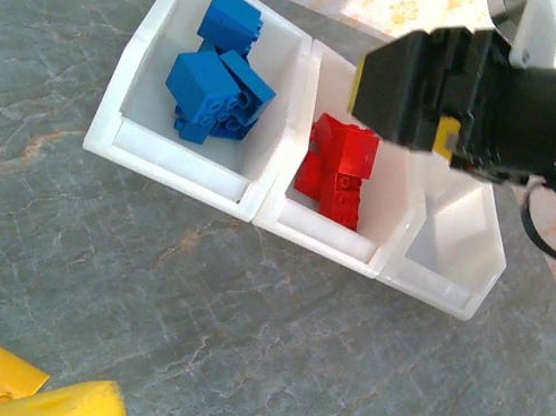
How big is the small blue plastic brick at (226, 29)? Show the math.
Real size: about 4.2 cm
Edge pixels: (216, 45), (245, 2)
Apparent size = sqrt((245 - 216)^2 + (45 - 2)^2) = 52 px
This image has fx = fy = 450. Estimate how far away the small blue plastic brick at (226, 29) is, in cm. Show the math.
Depth = focal length * real size / apparent size = 450 * 4.2 / 52 = 36.3 cm
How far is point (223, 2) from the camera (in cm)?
34.7
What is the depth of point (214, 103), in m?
0.314
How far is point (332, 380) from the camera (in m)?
0.344
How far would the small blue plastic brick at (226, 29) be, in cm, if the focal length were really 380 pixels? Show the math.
Depth = focal length * real size / apparent size = 380 * 4.2 / 52 = 30.7 cm
